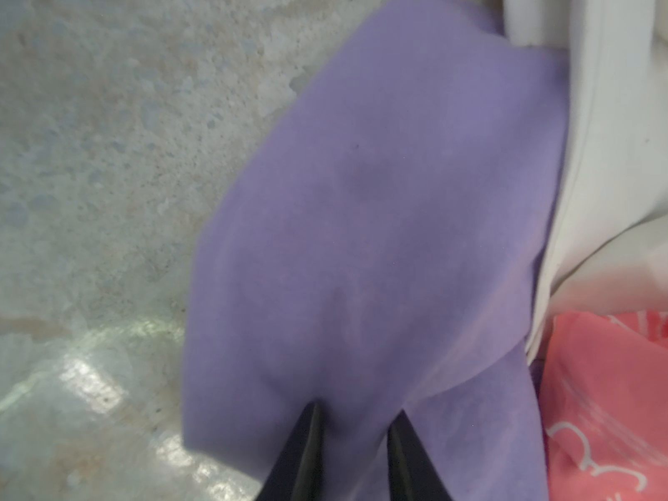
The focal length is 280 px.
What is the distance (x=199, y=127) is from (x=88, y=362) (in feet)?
0.277

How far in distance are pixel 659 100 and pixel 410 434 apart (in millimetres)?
156

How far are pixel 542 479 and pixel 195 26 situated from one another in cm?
21.3

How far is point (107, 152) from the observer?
0.101 meters

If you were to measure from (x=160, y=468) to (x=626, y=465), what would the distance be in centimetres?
16.9

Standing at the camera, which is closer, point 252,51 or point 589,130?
point 589,130

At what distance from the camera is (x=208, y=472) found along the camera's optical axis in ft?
0.353

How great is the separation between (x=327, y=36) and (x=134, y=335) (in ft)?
0.434

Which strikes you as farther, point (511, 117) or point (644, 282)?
point (644, 282)

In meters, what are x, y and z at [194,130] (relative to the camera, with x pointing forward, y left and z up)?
(0.108, 0.051, 0.041)

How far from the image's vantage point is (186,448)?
0.329ft

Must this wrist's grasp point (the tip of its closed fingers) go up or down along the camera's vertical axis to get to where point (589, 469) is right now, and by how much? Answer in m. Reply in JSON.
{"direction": "down", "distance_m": 0.028}

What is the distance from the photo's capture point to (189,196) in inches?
4.22

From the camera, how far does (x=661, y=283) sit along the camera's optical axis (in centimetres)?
11.4

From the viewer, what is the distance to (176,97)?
10.7 centimetres

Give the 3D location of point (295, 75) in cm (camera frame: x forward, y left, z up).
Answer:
(11.8, 1.5, 6.7)

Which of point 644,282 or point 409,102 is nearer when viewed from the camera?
point 409,102

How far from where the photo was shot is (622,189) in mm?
108

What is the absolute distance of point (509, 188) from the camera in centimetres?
8.7

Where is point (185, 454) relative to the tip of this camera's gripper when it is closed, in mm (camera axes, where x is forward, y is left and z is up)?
(13, 61, -17)

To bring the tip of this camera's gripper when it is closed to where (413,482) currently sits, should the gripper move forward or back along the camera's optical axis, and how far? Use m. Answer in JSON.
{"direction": "back", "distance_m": 0.033}

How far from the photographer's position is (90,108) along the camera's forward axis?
3.94 inches

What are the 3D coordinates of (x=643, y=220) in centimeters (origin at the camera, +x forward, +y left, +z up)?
(11.8, -14.2, 1.3)

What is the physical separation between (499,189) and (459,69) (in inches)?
1.62

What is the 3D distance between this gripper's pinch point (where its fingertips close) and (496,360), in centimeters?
5.9
